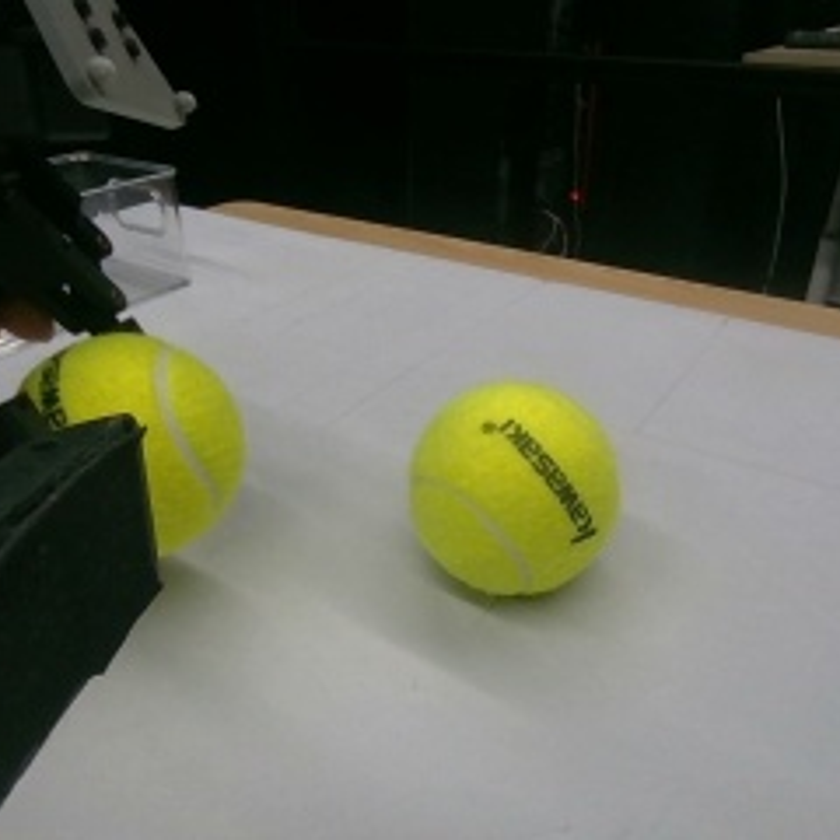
How far should the jaws open to grab the tennis ball at <516, 491>?
Roughly 0.061 m.
